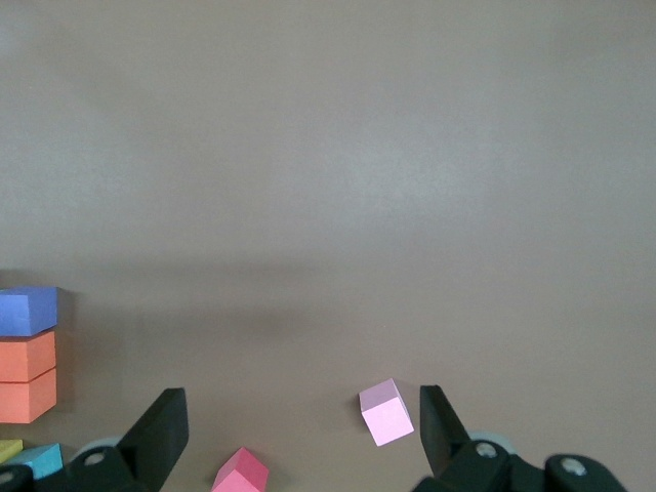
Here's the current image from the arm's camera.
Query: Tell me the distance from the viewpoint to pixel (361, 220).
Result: 61.8 centimeters
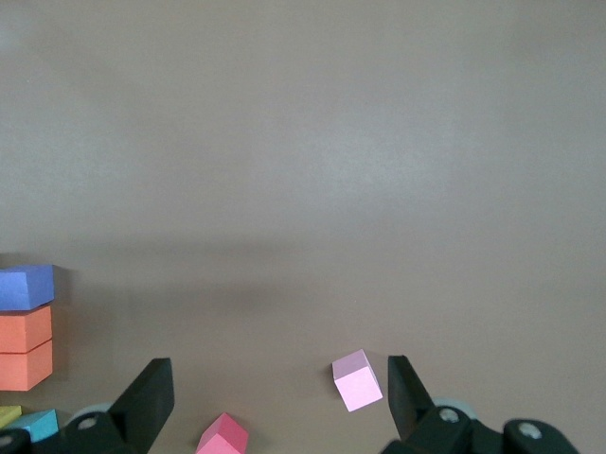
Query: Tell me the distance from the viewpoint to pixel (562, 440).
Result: 9.1 centimeters
